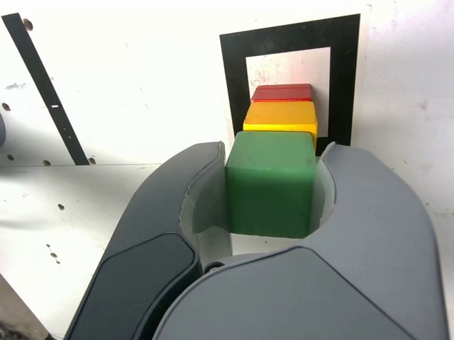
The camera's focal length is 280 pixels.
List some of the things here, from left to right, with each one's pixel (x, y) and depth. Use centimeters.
yellow block: [299, 116]; 15.3 cm
red block: [301, 92]; 19.1 cm

